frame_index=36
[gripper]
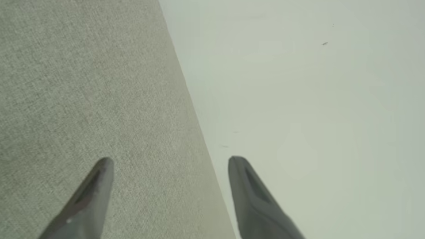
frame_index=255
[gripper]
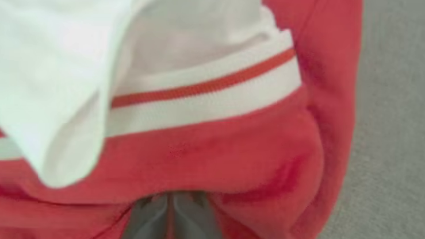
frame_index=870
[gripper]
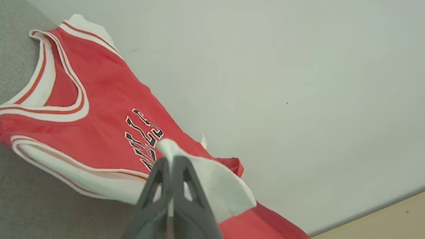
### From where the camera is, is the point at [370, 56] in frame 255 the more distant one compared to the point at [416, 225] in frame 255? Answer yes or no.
yes

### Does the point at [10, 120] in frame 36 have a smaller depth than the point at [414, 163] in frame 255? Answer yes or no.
yes

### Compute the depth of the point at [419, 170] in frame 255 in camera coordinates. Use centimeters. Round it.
18

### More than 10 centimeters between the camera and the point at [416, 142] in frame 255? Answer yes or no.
yes

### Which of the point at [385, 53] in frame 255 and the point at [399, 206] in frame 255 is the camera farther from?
point at [385, 53] in frame 255

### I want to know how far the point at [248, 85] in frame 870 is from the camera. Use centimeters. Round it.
73

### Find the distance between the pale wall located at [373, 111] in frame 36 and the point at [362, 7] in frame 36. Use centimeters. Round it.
21

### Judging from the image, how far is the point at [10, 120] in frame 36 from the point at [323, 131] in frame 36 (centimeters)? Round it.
64

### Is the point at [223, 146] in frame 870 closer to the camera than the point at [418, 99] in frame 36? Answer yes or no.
no

